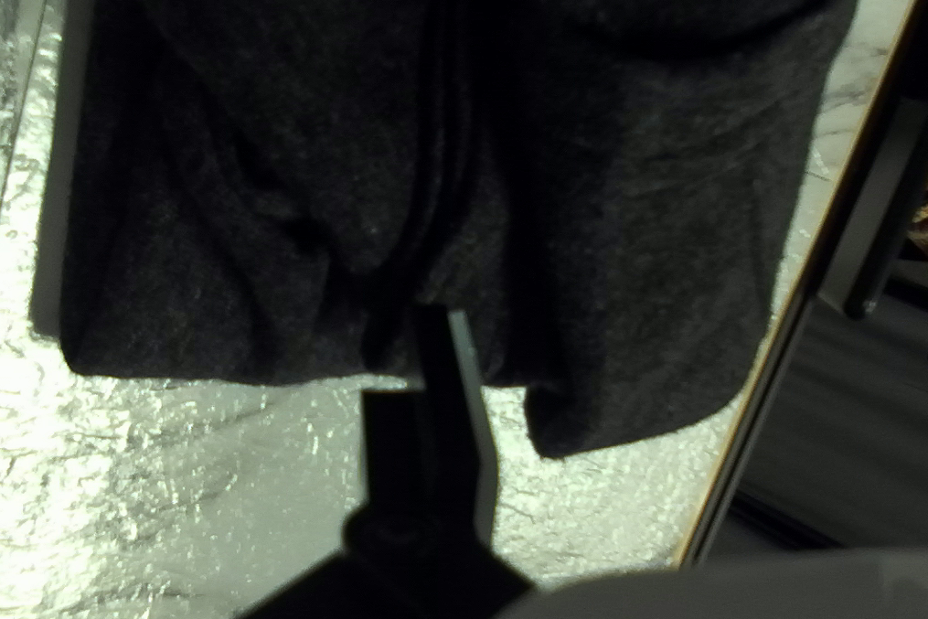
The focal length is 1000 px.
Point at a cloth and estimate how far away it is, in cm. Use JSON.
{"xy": [464, 51], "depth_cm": 17.0}
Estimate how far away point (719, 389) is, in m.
0.238
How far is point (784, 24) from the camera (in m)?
0.177
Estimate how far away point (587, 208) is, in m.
0.177
